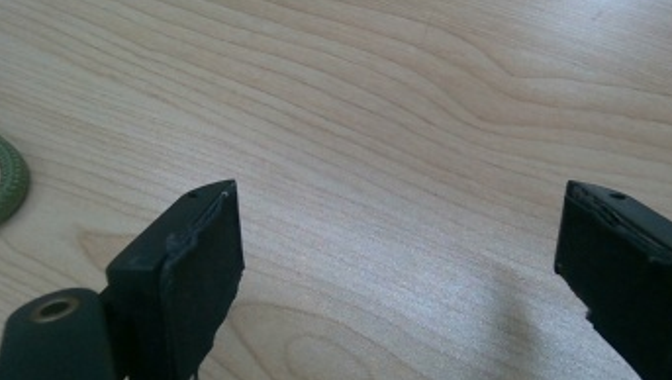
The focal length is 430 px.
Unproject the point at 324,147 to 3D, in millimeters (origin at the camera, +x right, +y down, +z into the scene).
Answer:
(-4, -15, 148)

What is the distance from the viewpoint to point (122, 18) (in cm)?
19.2

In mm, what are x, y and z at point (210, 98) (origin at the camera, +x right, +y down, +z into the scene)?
(-47, -35, 164)

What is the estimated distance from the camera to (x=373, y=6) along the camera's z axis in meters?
0.180

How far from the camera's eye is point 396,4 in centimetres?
17.9

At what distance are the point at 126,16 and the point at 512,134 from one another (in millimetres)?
172

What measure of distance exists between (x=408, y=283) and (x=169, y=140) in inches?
3.87

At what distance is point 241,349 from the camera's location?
120 mm

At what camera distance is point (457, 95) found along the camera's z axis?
153 millimetres

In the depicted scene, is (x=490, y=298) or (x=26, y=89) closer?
(x=490, y=298)

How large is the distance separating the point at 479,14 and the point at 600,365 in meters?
0.136

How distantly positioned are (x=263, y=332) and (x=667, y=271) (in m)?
0.096

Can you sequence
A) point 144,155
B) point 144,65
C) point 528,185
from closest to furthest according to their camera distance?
point 528,185
point 144,155
point 144,65

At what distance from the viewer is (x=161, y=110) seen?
16.4 centimetres

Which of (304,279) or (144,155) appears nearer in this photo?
(304,279)

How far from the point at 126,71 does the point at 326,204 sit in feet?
0.342

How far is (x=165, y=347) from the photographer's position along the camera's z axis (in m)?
0.067

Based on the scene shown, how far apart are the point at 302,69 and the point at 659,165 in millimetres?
129

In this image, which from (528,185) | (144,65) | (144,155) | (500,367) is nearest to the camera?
(500,367)

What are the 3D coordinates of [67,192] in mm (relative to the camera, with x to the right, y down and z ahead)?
(-91, 1, 150)

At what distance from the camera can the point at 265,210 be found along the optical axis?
0.456 ft

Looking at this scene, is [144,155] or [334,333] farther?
[144,155]

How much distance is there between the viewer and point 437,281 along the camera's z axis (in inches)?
4.81
